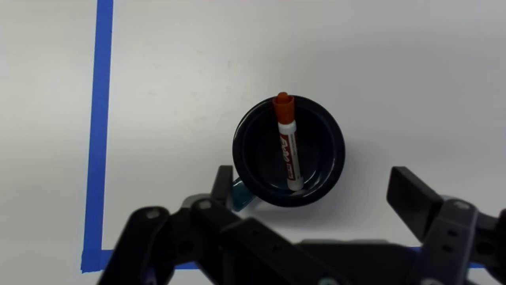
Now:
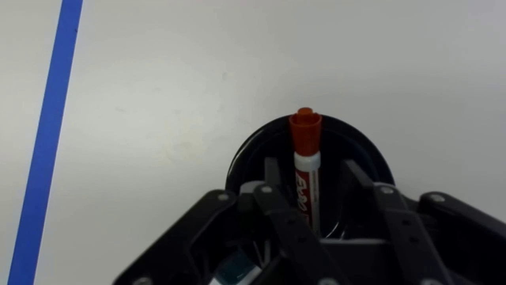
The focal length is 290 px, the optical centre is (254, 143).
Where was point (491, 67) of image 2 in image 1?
[440, 48]
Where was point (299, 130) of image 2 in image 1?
[279, 107]
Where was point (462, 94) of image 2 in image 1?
[415, 71]
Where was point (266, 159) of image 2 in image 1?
[257, 127]
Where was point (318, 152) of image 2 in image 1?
[293, 121]
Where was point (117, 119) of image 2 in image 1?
[149, 100]
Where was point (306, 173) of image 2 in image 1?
[286, 136]
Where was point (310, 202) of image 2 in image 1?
[291, 155]
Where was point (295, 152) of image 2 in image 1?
[278, 122]
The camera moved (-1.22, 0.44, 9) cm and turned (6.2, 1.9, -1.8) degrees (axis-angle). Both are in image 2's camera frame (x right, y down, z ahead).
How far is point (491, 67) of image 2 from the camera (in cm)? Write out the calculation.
Match in image 1: (440, 48)
Lens distortion: small
With the camera's turn undone = (440, 48) rotated by (-6.2, -1.9, 1.8) degrees = (424, 89)
Shift in x = 424 - 491 = -67 px
Pixels from centre = 424 - 254 = 170 px
Depth = (focal length × move right - pixels from centre × move ahead) / shift = (290 × (-1.22) - 170 × 9) / (-67) = (-353.8 - 1530) / (-67) = -1883.8 / (-67) = 28.1 cm
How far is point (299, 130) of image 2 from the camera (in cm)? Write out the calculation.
Match in image 1: (279, 107)
Lens distortion: small
With the camera's turn undone = (279, 107) rotated by (-6.2, -1.9, 1.8) degrees = (270, 139)
Shift in x = 270 - 299 = -29 px
Pixels from centre = 270 - 254 = 16 px
Depth = (focal length × move right - pixels from centre × move ahead) / shift = (290 × (-1.22) - 16 × 9) / (-29) = (-353.8 - 144) / (-29) = -497.8 / (-29) = 17.2 cm
